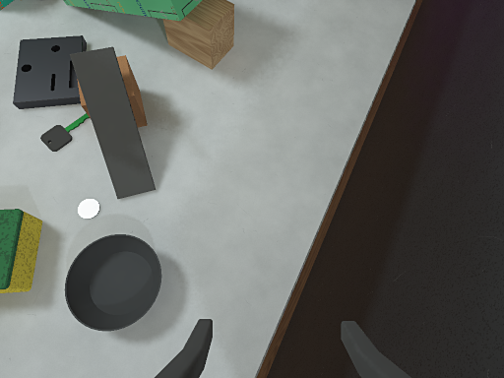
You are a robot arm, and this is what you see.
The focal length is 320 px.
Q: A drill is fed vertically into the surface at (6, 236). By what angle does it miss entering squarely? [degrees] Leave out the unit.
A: 0
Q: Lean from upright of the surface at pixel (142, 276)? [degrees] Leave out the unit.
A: 90
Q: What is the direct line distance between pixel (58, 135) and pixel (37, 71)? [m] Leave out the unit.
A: 0.090
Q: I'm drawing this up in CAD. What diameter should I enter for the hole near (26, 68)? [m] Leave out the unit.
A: 0.012
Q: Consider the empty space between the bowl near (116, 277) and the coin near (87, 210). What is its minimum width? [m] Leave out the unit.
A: 0.043
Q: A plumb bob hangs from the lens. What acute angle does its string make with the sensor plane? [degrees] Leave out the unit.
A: 68
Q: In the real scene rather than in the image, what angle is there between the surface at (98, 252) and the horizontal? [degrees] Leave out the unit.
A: 60
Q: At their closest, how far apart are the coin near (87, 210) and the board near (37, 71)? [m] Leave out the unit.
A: 0.126
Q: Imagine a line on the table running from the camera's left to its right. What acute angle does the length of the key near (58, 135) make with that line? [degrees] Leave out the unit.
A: 47
